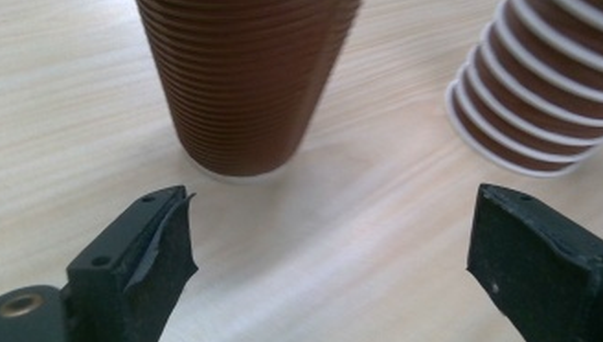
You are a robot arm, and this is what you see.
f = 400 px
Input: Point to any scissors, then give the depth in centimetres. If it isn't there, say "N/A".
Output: N/A
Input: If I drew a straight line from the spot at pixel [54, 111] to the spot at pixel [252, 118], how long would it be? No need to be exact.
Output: 12 centimetres
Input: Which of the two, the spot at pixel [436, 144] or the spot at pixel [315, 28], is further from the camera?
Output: The spot at pixel [436, 144]
